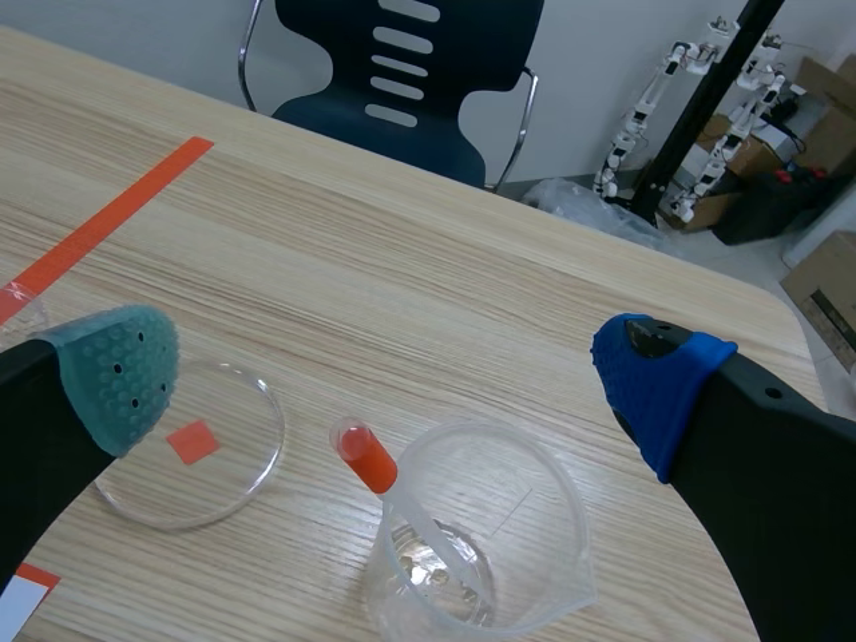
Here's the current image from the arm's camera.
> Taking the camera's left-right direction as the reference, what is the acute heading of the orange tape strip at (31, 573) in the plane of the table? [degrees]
19
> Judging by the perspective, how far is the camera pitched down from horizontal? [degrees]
49
